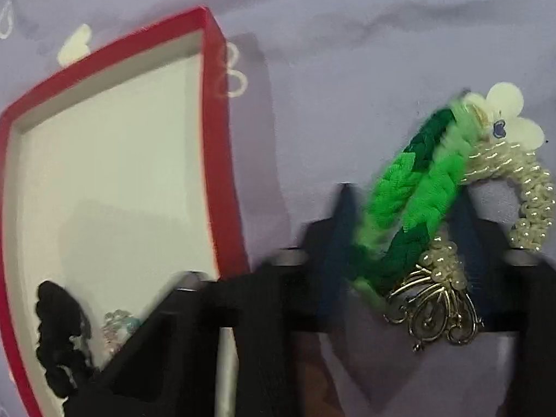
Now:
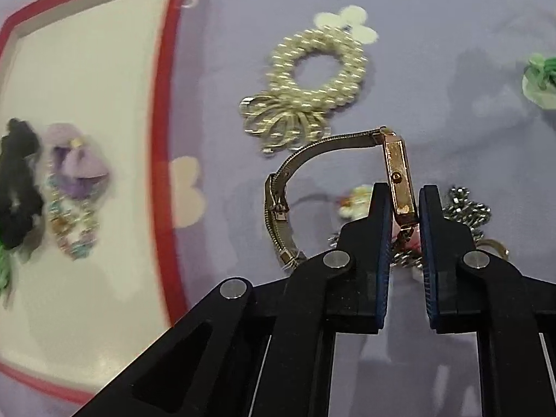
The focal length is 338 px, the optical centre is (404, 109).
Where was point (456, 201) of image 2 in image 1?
out of view
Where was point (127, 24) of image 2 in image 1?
[151, 131]
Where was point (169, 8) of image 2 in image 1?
[210, 128]
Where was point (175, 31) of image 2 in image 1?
[228, 154]
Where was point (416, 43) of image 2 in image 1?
out of view
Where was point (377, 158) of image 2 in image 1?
out of view
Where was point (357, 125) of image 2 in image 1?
hidden
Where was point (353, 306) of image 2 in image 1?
on the gripper
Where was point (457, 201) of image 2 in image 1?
out of view
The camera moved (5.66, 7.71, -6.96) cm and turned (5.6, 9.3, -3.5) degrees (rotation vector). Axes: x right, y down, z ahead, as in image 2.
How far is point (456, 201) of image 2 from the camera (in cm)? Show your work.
In image 1: out of view, so can't triangulate
Estimated depth ≈ 17.4 cm
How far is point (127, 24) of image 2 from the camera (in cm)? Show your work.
In image 1: (151, 131)
Lens distortion: too large to triangulate
Estimated depth ≈ 18.1 cm
